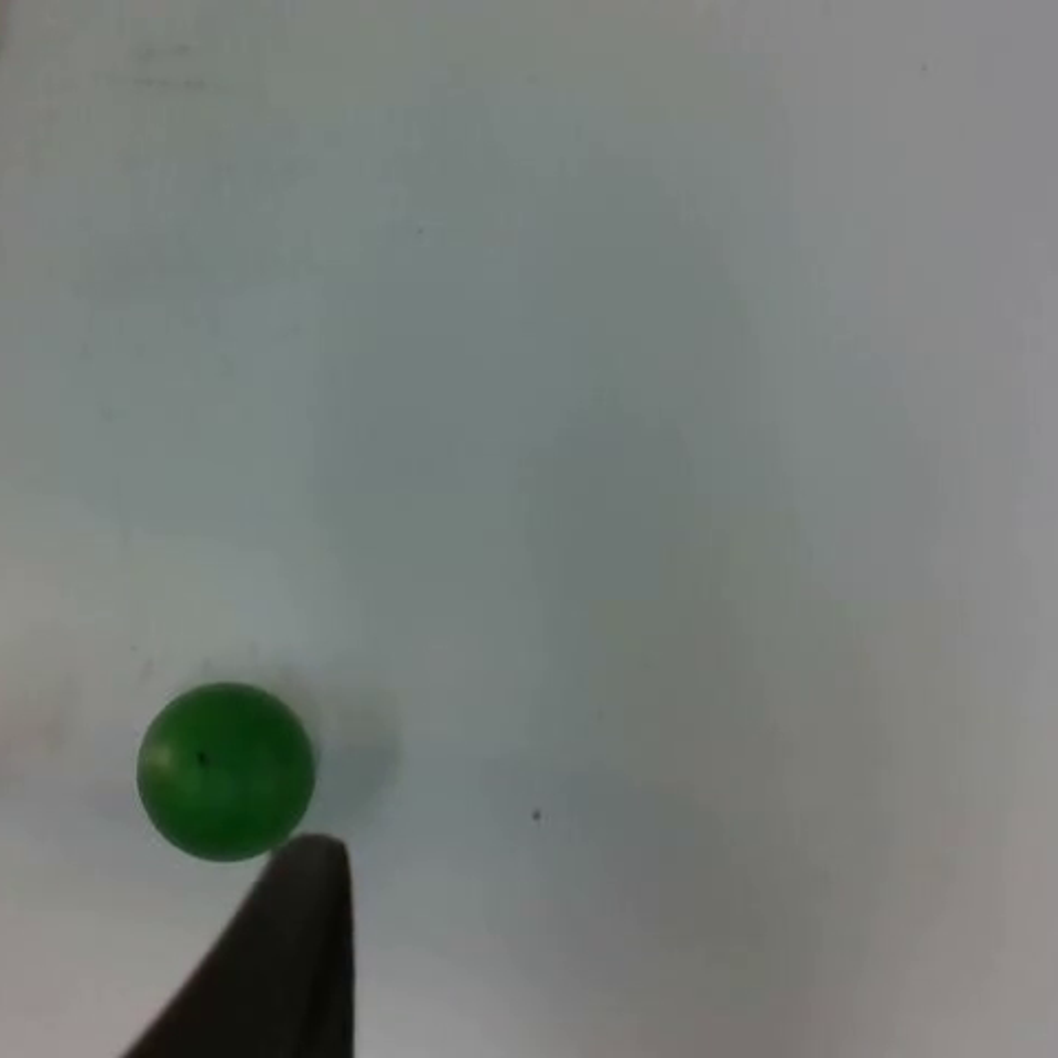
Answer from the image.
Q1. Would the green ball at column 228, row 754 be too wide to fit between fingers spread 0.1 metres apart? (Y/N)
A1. N

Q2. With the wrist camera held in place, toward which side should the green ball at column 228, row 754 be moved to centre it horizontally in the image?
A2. Right

